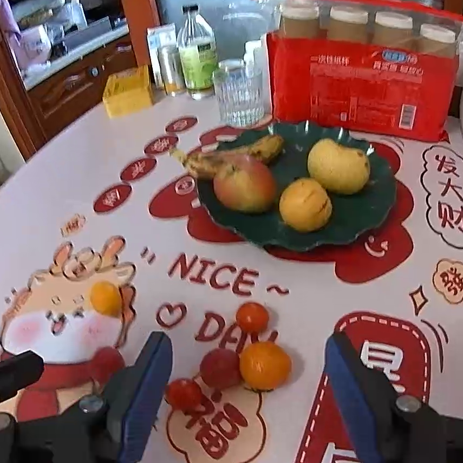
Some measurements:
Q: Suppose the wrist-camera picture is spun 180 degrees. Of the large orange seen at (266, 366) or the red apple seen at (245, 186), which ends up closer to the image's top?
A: the large orange
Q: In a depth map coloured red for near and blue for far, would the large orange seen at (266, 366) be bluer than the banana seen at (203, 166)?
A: no
